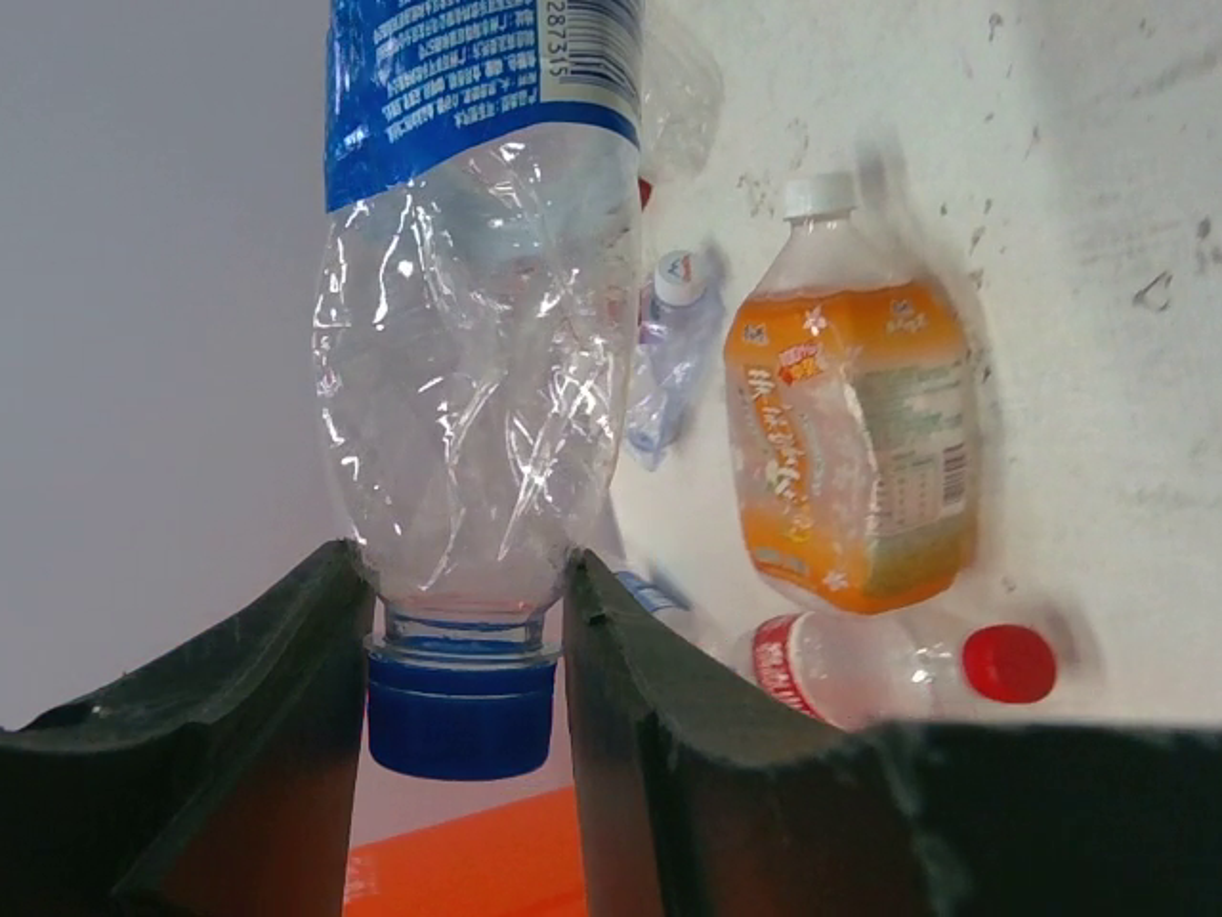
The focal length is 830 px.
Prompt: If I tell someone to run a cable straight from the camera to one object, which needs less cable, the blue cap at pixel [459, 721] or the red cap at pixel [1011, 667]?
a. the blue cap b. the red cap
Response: a. the blue cap

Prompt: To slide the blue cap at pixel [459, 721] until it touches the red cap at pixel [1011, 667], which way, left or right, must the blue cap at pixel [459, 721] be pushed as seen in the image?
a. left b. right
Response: b. right

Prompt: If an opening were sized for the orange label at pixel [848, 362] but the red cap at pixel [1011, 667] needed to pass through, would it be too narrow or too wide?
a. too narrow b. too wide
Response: b. too wide

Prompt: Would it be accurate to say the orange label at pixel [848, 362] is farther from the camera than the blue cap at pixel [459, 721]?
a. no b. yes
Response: b. yes

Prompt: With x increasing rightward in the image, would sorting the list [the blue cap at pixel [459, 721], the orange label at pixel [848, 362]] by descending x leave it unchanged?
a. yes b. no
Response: b. no

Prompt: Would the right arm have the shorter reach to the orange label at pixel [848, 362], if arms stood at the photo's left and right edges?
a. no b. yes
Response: b. yes

